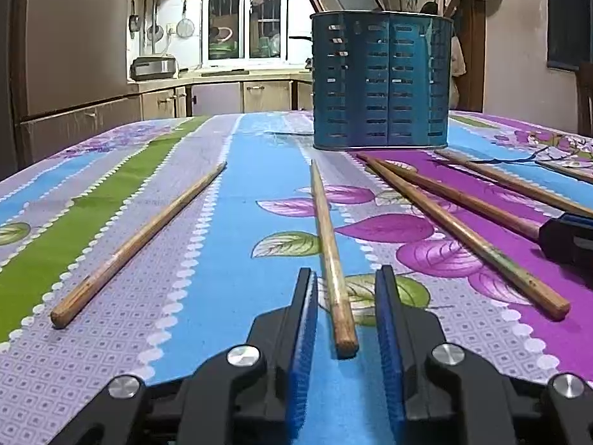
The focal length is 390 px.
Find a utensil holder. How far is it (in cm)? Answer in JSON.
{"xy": [382, 83], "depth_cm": 37.4}
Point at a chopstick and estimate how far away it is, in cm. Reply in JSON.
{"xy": [331, 256], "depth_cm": 15.5}
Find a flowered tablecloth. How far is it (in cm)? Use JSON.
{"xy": [26, 278], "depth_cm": 12.7}
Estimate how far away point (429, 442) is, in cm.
6.6
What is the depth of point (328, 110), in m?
0.384
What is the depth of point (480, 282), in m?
0.142
